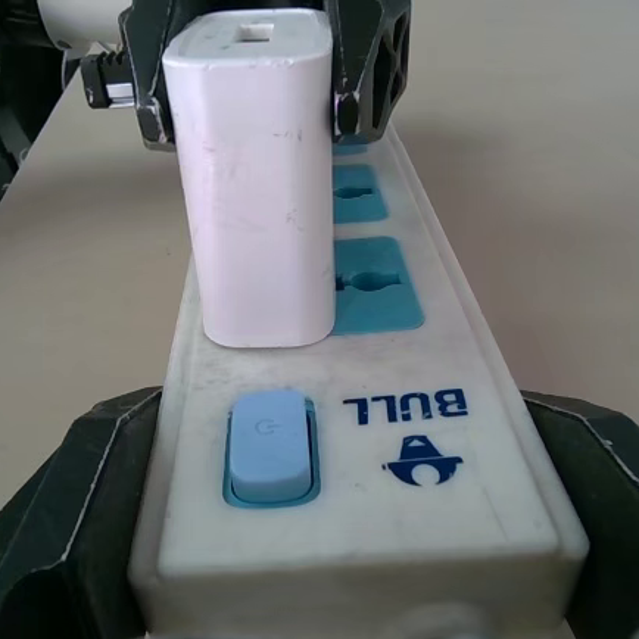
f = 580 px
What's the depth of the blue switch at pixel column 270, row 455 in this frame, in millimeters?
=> Roughly 76 millimeters.
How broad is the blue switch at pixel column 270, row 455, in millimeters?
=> I'd put it at 11 millimeters.
